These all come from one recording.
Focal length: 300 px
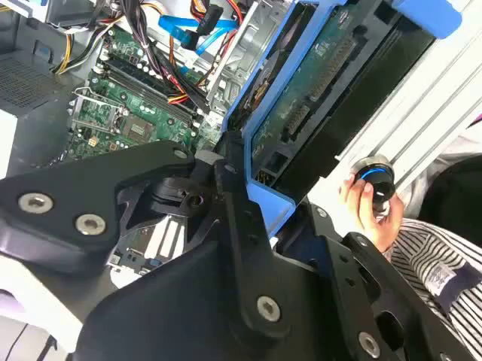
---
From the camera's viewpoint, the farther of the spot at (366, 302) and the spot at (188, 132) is the spot at (188, 132).
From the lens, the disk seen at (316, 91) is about 10.9 cm away.
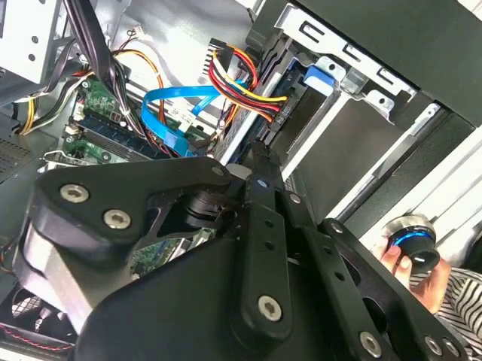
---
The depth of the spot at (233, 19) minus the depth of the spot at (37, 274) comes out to 21.7 cm.
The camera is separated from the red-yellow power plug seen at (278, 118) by 17.2 cm.
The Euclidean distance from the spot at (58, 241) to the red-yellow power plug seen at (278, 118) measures 13.3 cm.
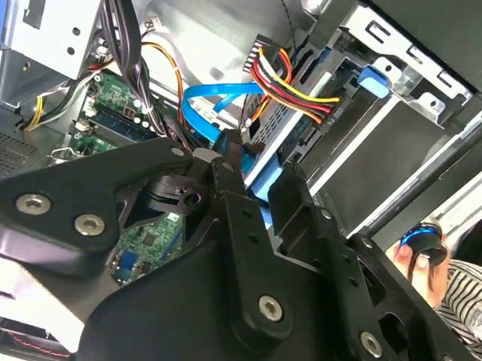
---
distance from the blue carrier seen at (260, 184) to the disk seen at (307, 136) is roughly 4.5 cm
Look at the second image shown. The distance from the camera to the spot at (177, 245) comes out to 33.5 cm.
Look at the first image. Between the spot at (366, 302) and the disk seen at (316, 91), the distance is 7.2 cm.
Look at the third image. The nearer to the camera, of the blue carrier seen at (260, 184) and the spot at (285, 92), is the spot at (285, 92).
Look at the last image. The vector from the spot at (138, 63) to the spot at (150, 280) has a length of 19.3 cm.
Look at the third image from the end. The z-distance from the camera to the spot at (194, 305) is 6.3 cm.
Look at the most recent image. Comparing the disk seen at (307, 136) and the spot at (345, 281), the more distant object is the disk seen at (307, 136).
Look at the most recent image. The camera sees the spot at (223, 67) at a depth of 30.3 cm.
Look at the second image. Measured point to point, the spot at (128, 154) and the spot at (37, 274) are 27.6 cm apart.
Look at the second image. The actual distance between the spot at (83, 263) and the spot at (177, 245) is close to 27.7 cm.
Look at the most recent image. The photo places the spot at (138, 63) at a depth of 21.6 cm.
